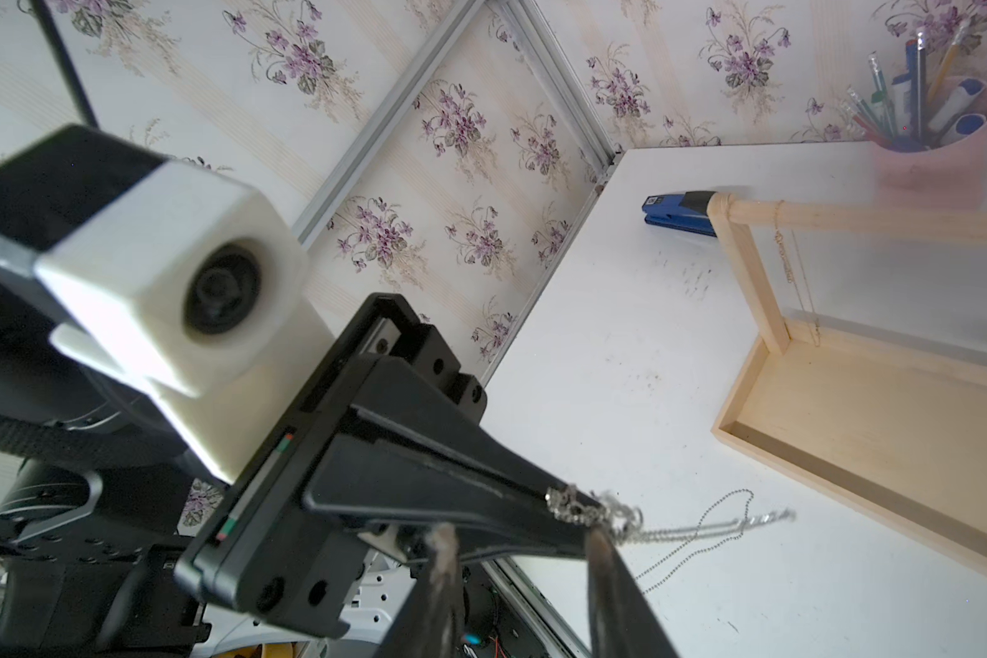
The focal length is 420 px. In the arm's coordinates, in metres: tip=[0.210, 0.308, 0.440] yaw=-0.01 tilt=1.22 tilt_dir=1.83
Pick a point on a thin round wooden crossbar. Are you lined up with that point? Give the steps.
Thin round wooden crossbar: pixel (853, 221)
Where the gripper would land if it went straight down: (563, 570)
Gap right in the picture ≈ 0.136 m
Gap up in the picture ≈ 0.205 m
Picture right, in the arm's axes = (cos(yaw), sin(yaw)) = (cos(-0.01), sin(-0.01)) = (1.000, -0.010)
Picture up, in the arm's axes = (-sin(yaw), cos(yaw)) = (0.010, 1.000)
Move = gap right × picture right + gap up × picture up = 0.136 × (1.000, -0.010) + 0.205 × (0.010, 1.000) = (0.138, 0.204) m
Target = tip + move = (0.210, 0.308) + (0.138, 0.204) = (0.348, 0.512) m
Distance to move = √(0.138² + 0.204²) = 0.246 m
Lined up (within 0.02 m)? 0.246 ≥ 0.02, so no
